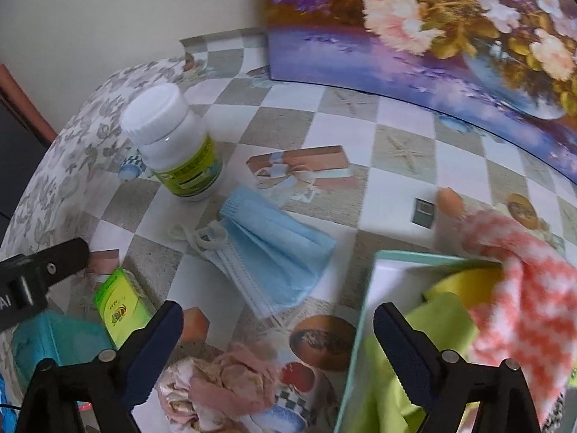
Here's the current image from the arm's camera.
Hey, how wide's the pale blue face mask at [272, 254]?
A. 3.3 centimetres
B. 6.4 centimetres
B. 6.4 centimetres
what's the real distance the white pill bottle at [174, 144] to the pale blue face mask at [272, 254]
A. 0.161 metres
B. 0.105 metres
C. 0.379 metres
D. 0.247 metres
B. 0.105 metres
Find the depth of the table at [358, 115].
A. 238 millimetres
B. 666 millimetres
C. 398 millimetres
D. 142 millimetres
A. 238 millimetres
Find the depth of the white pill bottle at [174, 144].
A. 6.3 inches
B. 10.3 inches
A. 6.3 inches
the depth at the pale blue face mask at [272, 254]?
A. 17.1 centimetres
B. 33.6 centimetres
A. 17.1 centimetres
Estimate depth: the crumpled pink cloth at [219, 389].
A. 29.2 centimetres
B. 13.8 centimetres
B. 13.8 centimetres
